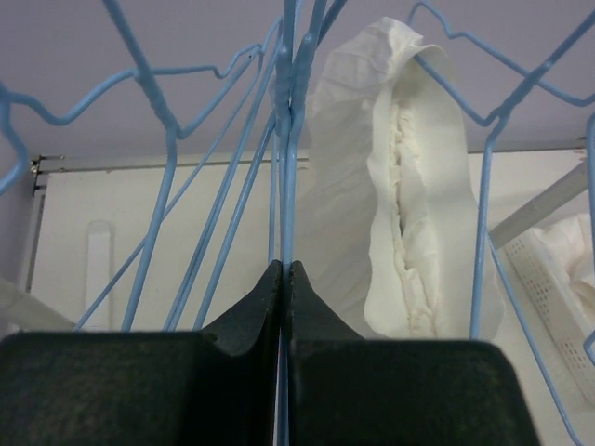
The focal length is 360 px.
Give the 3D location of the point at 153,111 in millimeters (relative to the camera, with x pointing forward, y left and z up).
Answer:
(543, 226, 173)

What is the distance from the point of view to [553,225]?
0.59m

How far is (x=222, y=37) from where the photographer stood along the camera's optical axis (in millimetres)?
458

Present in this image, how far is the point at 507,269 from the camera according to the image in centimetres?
62.8

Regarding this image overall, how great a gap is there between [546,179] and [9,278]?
0.96m

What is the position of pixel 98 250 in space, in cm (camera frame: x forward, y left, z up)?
(53.8, 30.8, -3.7)

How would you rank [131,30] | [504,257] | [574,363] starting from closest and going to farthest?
[131,30] < [574,363] < [504,257]

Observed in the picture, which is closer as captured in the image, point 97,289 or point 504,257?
point 97,289

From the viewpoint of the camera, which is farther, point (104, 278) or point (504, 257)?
point (504, 257)

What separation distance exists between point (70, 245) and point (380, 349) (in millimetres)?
619

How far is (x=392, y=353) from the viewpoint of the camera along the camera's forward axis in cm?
3.6

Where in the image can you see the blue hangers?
(290, 186)

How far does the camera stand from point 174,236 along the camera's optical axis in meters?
0.57

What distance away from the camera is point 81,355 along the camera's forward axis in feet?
0.12

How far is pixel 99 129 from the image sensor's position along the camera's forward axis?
57.4 cm

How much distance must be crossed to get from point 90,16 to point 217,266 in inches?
13.85

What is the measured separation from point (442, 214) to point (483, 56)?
414 mm

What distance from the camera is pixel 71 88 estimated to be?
499 millimetres
